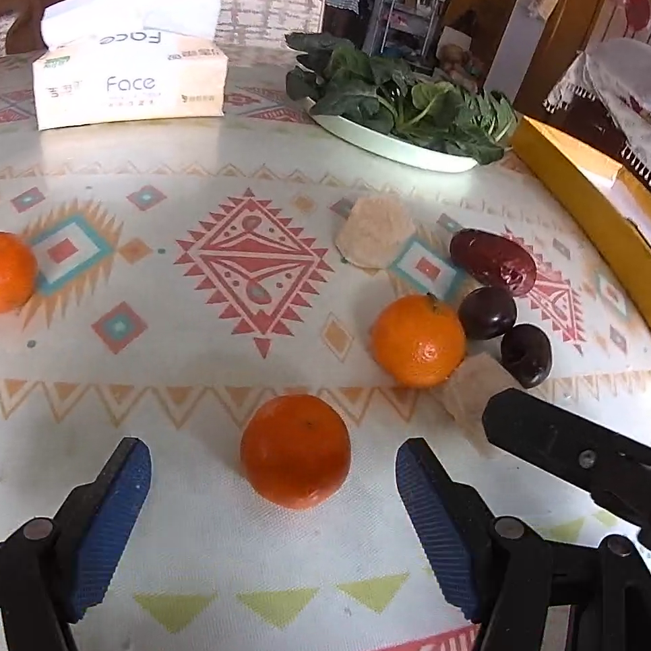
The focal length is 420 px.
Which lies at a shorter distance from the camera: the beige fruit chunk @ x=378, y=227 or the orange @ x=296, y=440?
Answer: the orange
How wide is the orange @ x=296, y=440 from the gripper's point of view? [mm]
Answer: approx. 31 millimeters
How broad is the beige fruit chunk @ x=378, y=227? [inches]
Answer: approx. 1.2 inches
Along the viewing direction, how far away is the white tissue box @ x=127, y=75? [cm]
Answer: approx. 22.9 centimeters
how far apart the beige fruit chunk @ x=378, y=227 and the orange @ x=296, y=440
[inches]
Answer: approx. 4.6 inches
